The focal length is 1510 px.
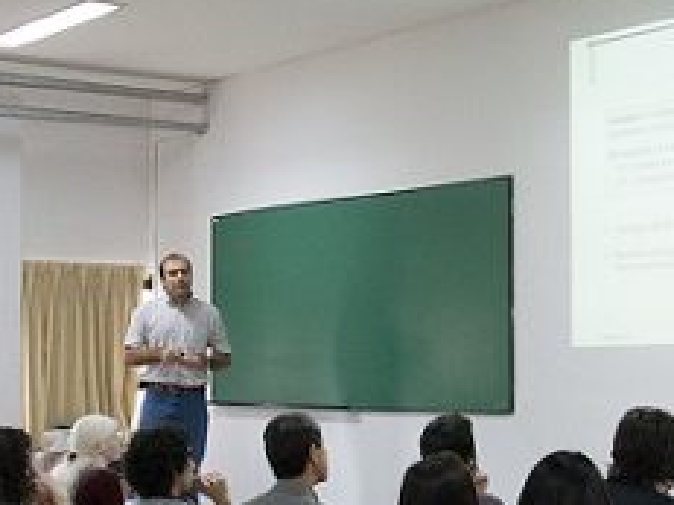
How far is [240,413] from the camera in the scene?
10.5 meters

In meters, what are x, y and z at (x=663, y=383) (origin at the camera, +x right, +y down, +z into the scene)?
(1.65, 0.66, 7.55)

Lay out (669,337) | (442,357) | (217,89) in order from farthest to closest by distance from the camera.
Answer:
(217,89) → (442,357) → (669,337)

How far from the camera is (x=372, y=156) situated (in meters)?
9.42

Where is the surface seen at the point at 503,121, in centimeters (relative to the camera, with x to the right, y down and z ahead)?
(94, -74, 852)

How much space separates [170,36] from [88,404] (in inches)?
109

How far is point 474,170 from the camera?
8703mm

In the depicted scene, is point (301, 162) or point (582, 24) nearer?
point (582, 24)

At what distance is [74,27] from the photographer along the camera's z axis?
9286 mm

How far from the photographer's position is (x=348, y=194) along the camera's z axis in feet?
31.4

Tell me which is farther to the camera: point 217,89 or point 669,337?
point 217,89

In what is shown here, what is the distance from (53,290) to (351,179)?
2.43 meters

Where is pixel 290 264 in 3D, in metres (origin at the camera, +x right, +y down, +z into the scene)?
(-0.30, 0.08, 10.03)

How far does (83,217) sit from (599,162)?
4.40m

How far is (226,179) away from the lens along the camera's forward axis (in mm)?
10699

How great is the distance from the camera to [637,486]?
4.48 metres

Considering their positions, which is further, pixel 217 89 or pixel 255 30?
pixel 217 89

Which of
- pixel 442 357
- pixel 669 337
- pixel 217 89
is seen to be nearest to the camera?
pixel 669 337

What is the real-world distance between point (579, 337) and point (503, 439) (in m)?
0.82

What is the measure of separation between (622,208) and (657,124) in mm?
484

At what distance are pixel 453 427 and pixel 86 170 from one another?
5.96 metres

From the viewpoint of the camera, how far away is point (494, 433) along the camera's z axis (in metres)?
8.53

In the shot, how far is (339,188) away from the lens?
9.66 meters
